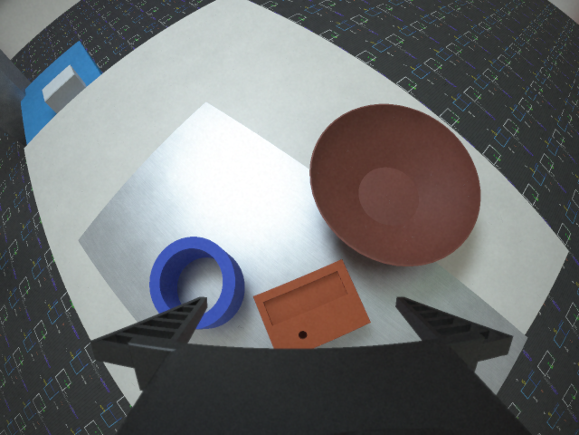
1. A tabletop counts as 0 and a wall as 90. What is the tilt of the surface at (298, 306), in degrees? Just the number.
0
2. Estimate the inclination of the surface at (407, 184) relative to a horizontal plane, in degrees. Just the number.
1
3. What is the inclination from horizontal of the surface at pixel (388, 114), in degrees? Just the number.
55
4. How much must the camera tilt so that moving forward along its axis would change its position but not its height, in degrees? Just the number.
70
